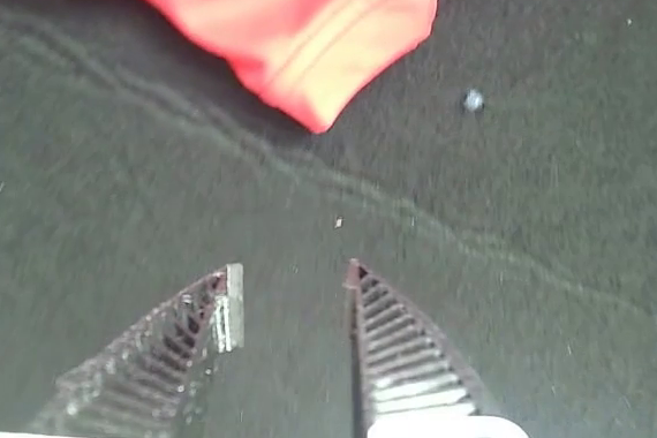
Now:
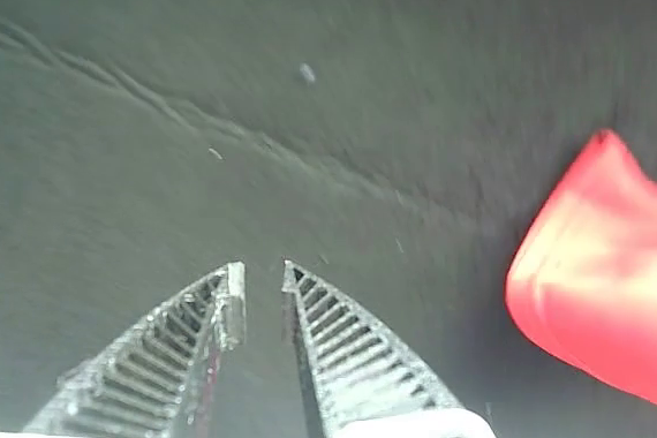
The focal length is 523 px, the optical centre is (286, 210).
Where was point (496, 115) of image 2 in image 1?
out of view
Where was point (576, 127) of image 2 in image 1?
out of view
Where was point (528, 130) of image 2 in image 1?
out of view
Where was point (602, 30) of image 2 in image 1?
out of view
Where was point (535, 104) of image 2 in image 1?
out of view
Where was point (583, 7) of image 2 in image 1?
out of view
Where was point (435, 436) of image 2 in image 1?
on the gripper
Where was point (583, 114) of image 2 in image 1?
out of view
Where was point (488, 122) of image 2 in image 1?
out of view
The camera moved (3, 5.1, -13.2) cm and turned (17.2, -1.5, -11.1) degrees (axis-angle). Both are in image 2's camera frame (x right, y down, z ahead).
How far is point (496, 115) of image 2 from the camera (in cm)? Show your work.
Same point in image 1: out of view, so can't triangulate
Depth by eye ≈ 31.0 cm
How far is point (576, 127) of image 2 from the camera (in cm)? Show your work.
Same point in image 1: out of view, so can't triangulate
Depth by eye ≈ 29.5 cm
